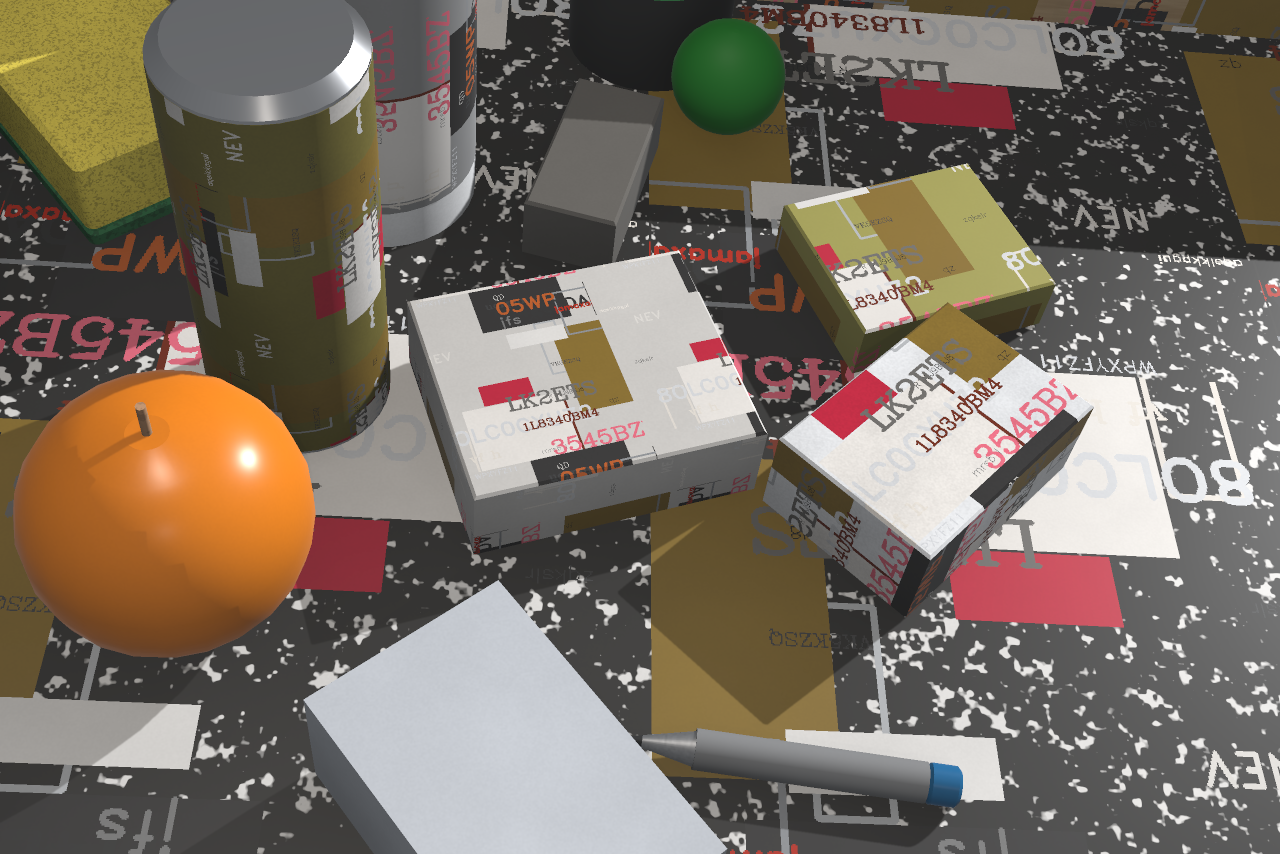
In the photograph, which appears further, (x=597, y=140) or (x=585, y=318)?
(x=597, y=140)

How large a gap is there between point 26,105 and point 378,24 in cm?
12.7

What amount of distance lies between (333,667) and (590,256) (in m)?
0.16

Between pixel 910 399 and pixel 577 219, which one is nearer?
pixel 910 399

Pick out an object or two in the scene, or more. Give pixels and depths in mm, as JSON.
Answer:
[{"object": "box", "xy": [910, 260], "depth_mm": 503}]

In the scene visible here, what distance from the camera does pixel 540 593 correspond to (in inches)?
17.28

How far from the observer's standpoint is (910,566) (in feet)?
1.41

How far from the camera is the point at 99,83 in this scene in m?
0.50

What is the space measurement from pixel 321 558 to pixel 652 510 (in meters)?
0.10

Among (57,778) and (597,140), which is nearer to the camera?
(57,778)

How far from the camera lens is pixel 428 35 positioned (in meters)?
0.45

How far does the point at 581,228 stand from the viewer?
502 mm

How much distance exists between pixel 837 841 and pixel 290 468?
0.551 ft

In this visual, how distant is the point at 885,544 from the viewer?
43.1 centimetres

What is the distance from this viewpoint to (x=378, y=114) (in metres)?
0.47

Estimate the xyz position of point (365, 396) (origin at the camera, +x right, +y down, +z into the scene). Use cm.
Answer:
(-7.9, -0.9, 45.2)

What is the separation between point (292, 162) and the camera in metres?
0.37

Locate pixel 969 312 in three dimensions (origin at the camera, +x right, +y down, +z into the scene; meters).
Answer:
(0.104, -0.036, 0.496)
